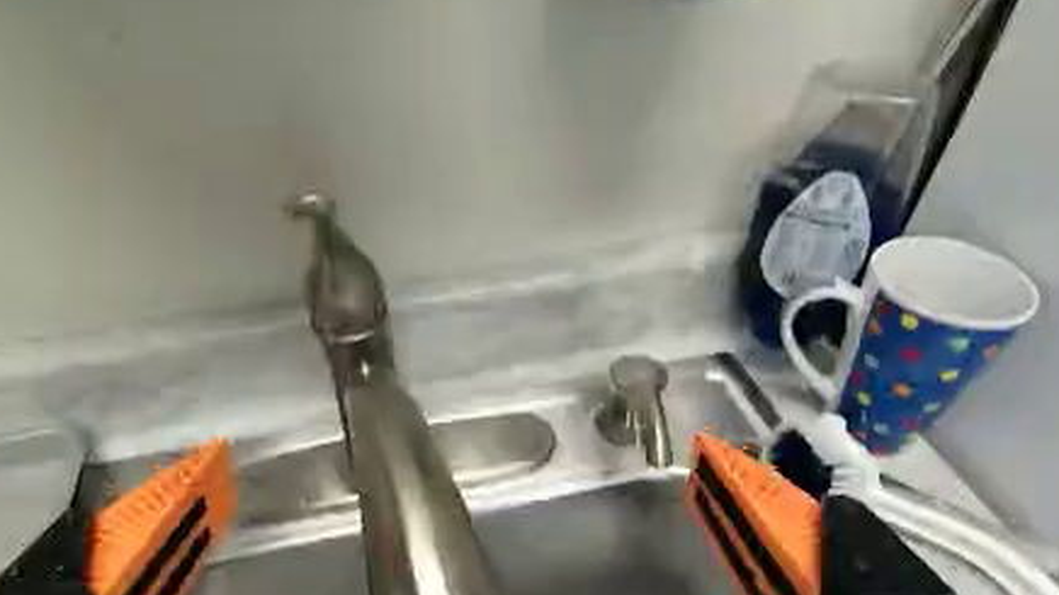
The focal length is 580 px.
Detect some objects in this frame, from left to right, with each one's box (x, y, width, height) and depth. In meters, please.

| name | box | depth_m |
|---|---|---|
| metal faucet | [595, 355, 78, 114] | 0.445 |
| blue soap bottle | [736, 68, 194, 279] | 0.401 |
| blue polka dot mug | [780, 236, 260, 218] | 0.337 |

